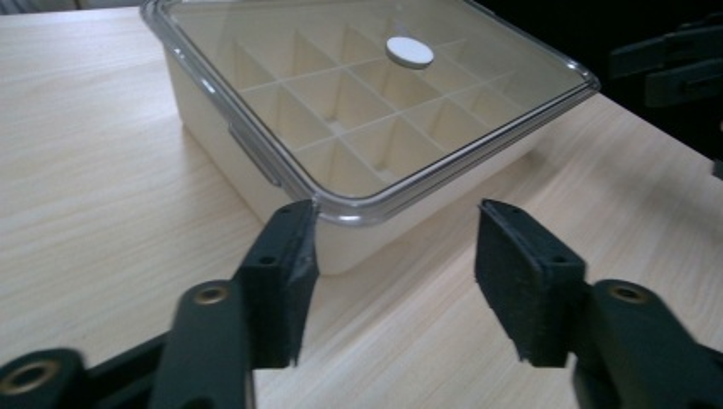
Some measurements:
Q: Depth of the point at 307,29 from the viewer, in inches?
A: 12.5 in
Q: Is the point at 28,145 more than 4 in from where the picture was taken?
A: yes
Q: depth check: the disc near 410,51 beyond the point at 546,317?
A: yes
